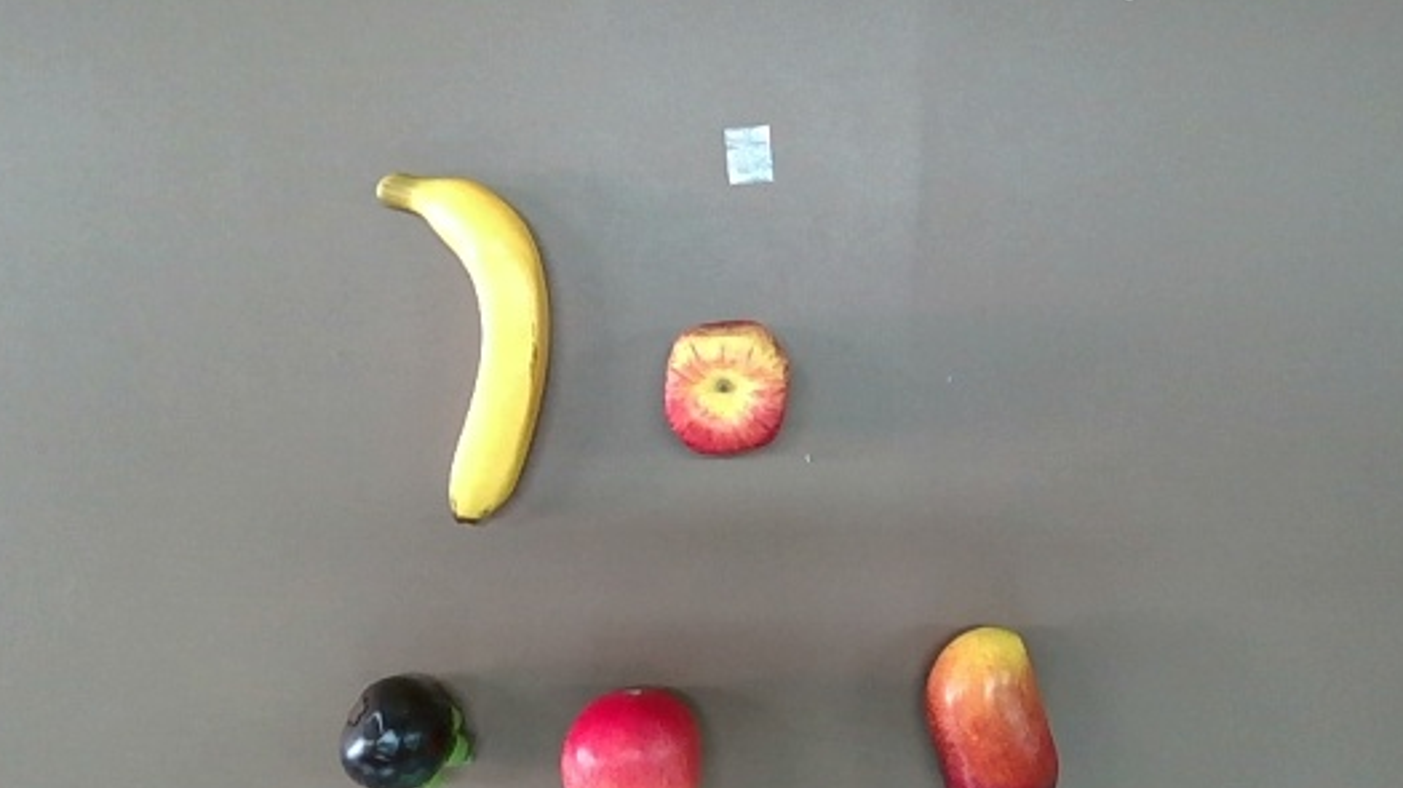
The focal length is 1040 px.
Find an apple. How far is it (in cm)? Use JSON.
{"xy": [728, 367], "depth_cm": 51.5}
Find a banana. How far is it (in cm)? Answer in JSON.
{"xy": [469, 217], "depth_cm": 53.8}
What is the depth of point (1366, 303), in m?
0.561
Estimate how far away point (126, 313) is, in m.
0.579
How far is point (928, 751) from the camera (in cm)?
60.4
